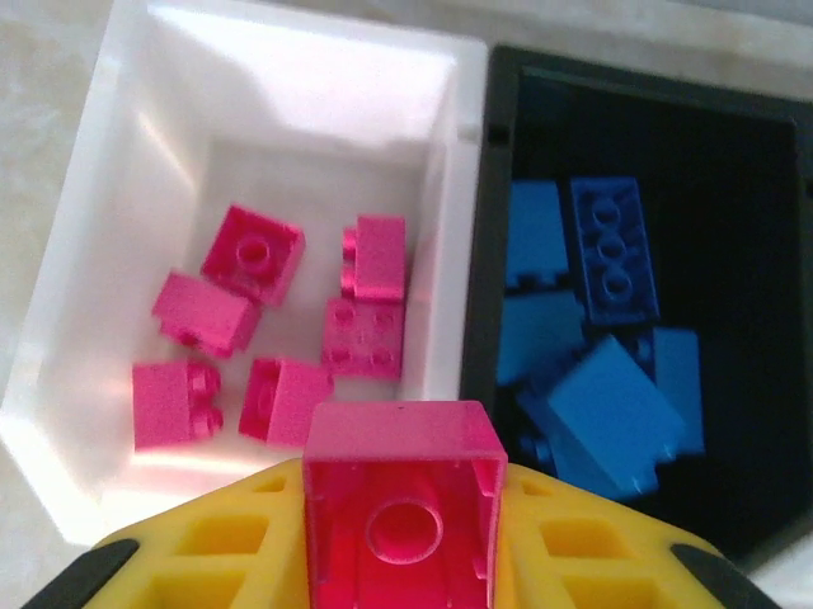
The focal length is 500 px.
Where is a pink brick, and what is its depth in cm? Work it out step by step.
Pixel: (404, 476)
Edges: (306, 505), (499, 505)
Apparent size = 499 - 306 = 193 px
Real size ~ 2.9 cm
Depth = focal length * real size / apparent size = 500 * 2.9 / 193 = 7.5 cm
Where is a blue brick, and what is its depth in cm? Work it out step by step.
Pixel: (540, 330)
Edges: (539, 293), (539, 368)
Apparent size = 368 - 293 = 75 px
Real size ~ 2.9 cm
Depth = focal length * real size / apparent size = 500 * 2.9 / 75 = 19.3 cm
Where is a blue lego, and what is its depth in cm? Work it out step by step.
Pixel: (607, 231)
Edges: (597, 177), (621, 324)
Apparent size = sqrt((621 - 597)**2 + (324 - 177)**2) = 149 px
Real size ~ 6.5 cm
Depth = focal length * real size / apparent size = 500 * 6.5 / 149 = 21.8 cm
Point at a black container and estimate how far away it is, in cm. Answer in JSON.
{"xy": [720, 159], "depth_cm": 18.7}
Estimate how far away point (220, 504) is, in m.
0.07
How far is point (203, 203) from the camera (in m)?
0.22
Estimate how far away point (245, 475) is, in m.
0.21
